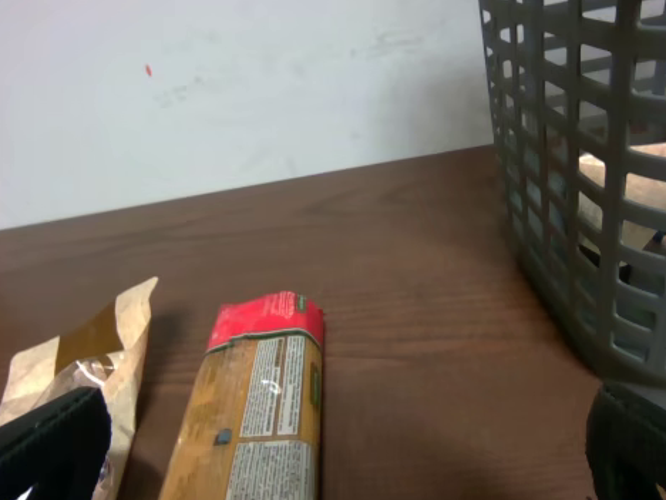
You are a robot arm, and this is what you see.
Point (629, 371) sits 249 mm from the camera.
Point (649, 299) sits 212 mm from the camera.
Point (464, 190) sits 518 mm from the camera.
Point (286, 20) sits 528 mm from the camera.
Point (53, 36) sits 529 mm from the camera.
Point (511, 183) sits 347 mm from the camera.
